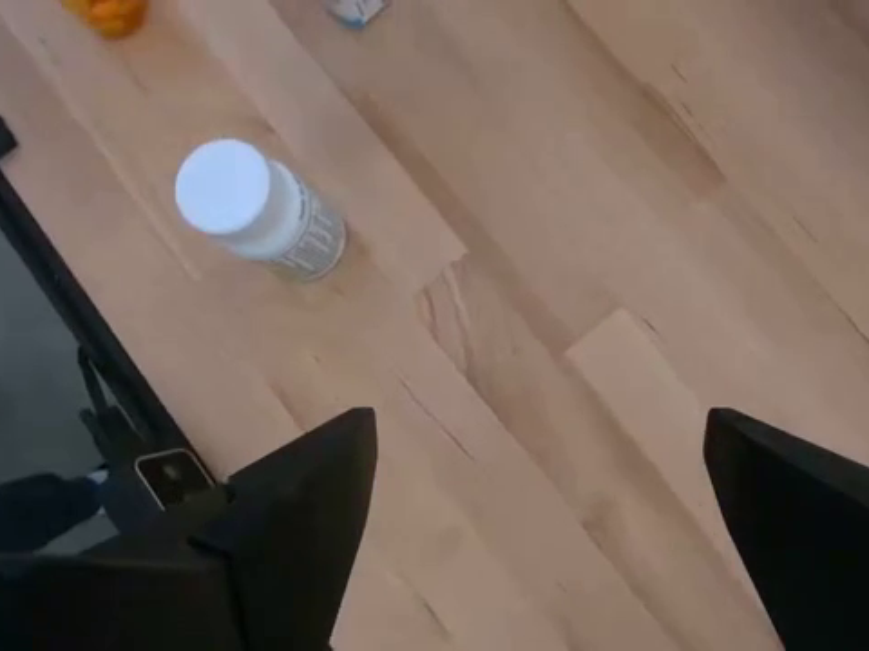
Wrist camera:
What translation of the gripper, in its own frame, lands the fingertips on the white-capped bottle at (245, 199) in centimeters? Format: JSON Use signs: + is right and up and forward.
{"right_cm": -11.6, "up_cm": 1.9, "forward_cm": 15.9}
To aim the TCP right at the orange bottle at (116, 28), is that up or down in the image? Format: JSON
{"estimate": "up"}
Which direction and how far sideways to align the fingertips with the orange bottle at (116, 28) in centimeters? Format: JSON Count right as positive.
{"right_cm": -24.2}
